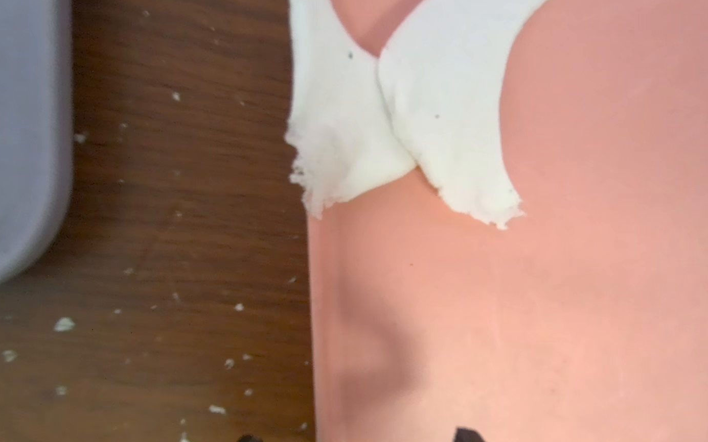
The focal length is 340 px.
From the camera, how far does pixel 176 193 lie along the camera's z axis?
0.10 m

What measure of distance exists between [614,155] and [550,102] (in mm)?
29

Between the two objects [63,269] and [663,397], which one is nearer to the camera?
[63,269]

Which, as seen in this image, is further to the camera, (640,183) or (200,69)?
(640,183)

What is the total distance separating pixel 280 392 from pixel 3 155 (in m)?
0.10

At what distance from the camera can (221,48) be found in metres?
0.10

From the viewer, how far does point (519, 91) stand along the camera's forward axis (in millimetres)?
118

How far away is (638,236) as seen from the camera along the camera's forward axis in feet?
0.42

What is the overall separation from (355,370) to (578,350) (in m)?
0.08

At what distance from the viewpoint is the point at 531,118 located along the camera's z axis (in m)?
0.12

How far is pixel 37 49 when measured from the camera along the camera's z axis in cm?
9.4

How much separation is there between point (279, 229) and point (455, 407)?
0.279 feet

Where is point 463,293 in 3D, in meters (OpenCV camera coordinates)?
(0.037, 0.024, 0.118)

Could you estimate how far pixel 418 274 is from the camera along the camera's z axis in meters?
0.12

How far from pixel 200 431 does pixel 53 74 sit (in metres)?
0.11

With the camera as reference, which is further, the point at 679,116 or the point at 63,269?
the point at 679,116

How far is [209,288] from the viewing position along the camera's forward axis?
4.19 inches

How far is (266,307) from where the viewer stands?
10.9cm

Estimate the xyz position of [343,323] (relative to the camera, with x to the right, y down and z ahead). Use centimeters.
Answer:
(-0.4, 3.2, 11.2)

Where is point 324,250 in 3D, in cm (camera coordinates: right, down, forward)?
(-1.0, 0.9, 11.0)
